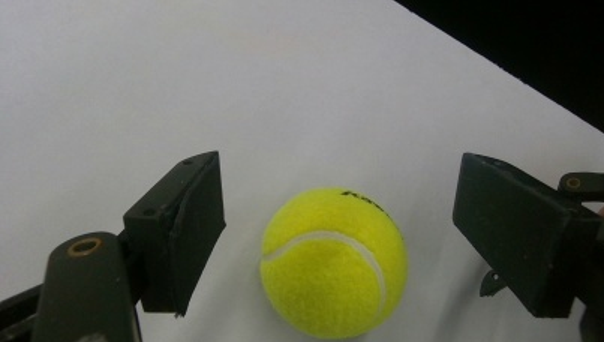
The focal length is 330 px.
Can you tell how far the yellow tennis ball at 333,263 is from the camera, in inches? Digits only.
4.9

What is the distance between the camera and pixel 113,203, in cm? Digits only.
17.1

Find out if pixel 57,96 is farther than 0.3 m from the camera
no

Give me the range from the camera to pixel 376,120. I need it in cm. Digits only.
23.6

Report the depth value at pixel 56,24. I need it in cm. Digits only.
20.4

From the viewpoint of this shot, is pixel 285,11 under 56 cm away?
yes

